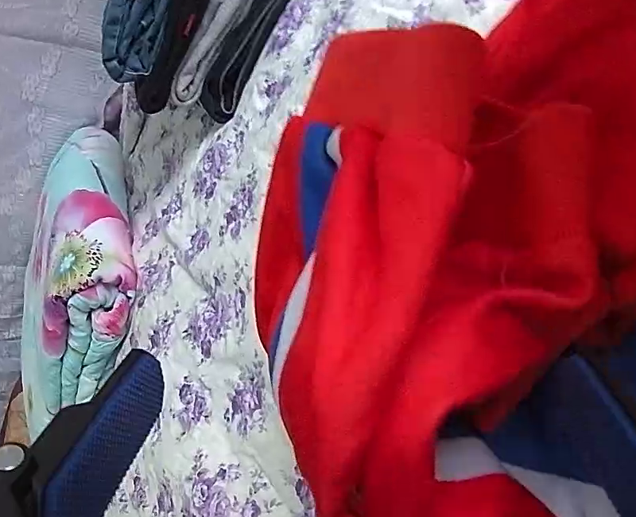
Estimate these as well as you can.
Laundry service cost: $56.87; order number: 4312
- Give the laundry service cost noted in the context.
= $56.87
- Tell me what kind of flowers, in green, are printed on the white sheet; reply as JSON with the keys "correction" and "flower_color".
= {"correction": "The flowers printed on the white sheet are purple, not green.", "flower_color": "purple"}
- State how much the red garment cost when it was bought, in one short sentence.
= I can't tell from the photo what the red garment cost.
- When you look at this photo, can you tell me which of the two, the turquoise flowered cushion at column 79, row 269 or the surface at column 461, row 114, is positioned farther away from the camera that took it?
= turquoise flowered cushion at column 79, row 269
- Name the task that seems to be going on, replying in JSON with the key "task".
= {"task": "handling or folding clothes on a bed or similar surface"}
